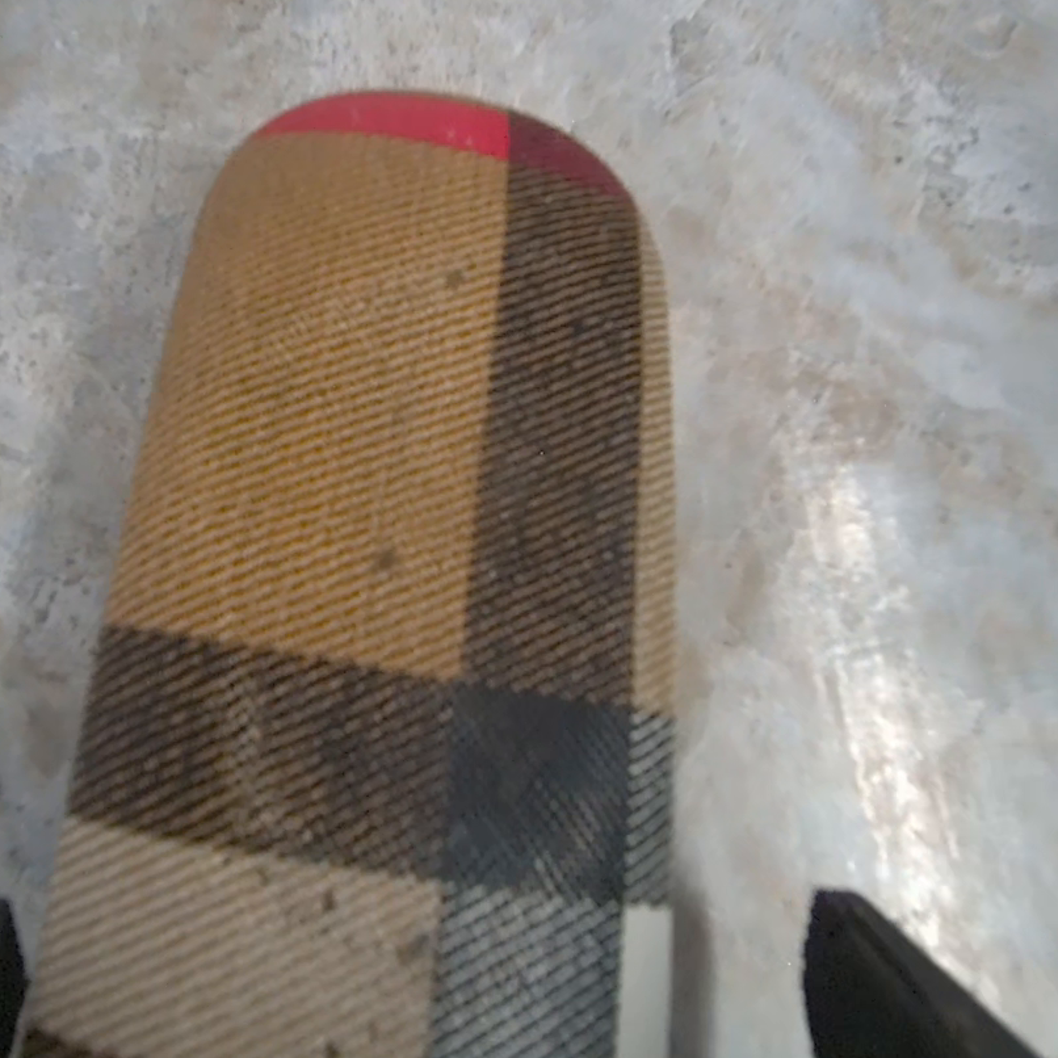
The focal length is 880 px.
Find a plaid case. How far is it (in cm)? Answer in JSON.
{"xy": [351, 995], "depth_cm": 7.2}
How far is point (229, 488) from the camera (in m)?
0.087
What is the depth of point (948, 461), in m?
0.129
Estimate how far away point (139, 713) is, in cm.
8.1
